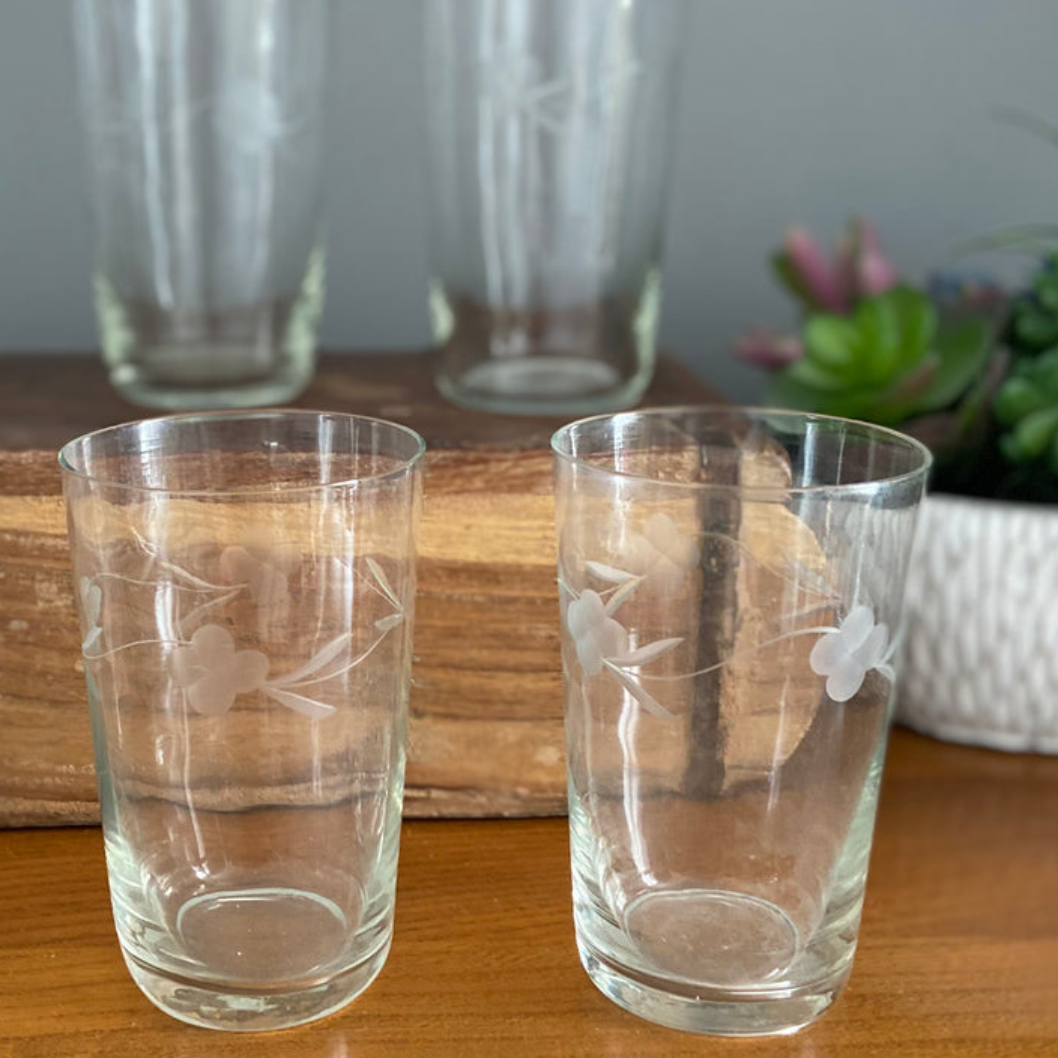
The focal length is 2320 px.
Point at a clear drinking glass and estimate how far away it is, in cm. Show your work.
Position in the image: (728, 699)
Edges: (711, 1030), (741, 412)
Apparent size = sqrt((741 - 711)^2 + (1030 - 412)^2) = 619 px
True size: about 12.0 cm
Depth = focal length * true size / apparent size = 2320 * 12.0 / 619 = 45.0 cm
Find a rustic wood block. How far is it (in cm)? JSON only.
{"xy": [27, 588], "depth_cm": 51.6}
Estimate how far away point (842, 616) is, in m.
0.441
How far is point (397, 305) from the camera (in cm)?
69.6
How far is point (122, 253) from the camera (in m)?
0.582
